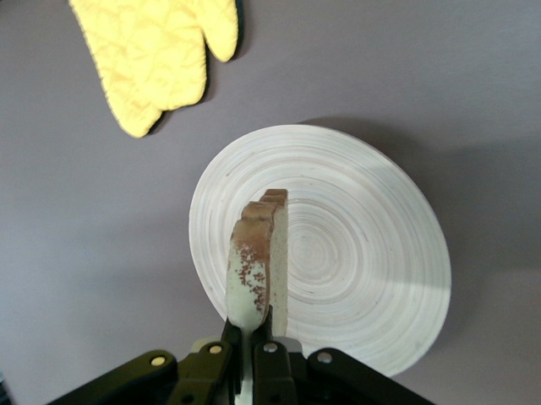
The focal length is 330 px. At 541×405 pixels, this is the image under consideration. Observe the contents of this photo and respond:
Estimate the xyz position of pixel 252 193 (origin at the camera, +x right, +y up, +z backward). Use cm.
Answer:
(-2.4, 1.2, -38.0)

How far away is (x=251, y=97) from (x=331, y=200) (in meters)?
0.149

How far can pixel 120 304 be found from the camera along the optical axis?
24.74 inches

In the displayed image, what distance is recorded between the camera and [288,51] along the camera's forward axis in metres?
0.337

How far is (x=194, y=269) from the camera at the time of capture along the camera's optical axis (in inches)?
19.55

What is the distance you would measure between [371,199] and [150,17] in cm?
32.5

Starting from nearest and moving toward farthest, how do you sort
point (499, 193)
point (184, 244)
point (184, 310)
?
point (499, 193)
point (184, 244)
point (184, 310)

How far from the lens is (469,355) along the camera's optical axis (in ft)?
1.114

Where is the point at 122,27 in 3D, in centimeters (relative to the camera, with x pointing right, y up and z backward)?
(-18.3, 21.6, -39.5)

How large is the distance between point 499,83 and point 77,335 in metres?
0.906

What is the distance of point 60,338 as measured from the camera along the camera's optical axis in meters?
0.811

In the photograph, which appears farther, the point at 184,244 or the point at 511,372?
the point at 184,244

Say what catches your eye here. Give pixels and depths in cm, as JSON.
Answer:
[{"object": "plate", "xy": [355, 252], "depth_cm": 34.1}, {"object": "toast", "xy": [256, 268], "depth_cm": 13.2}]

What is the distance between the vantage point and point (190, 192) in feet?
1.495

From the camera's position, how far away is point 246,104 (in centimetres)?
37.7

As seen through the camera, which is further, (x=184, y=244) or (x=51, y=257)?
(x=51, y=257)

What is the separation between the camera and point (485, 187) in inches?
11.38

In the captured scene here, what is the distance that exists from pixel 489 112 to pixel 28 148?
747mm
